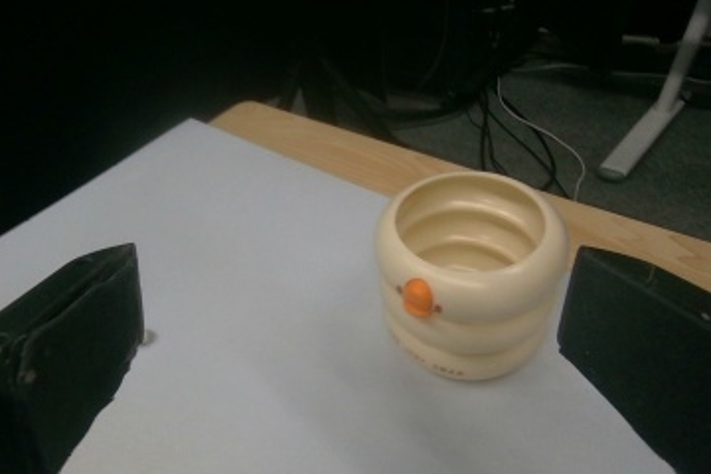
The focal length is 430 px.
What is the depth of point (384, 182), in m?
0.459
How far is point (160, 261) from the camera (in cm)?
41.3
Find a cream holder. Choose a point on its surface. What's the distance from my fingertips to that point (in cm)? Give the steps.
Where the fingertips would meet: pixel (339, 261), depth ≈ 11.2 cm
Cream holder: pixel (471, 232), depth ≈ 29.1 cm
Forward = object depth − fingertip depth = 29.1 − 11.2 = 17.9 cm
Right of the fingertips ≈ 10.4 cm
Down from the fingertips ≈ -1.0 cm
Total distance = √(forward² + right² + down²) = √(17.9² + 10.4² + (-1.0)²) = 20.7 cm
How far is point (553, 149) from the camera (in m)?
1.384
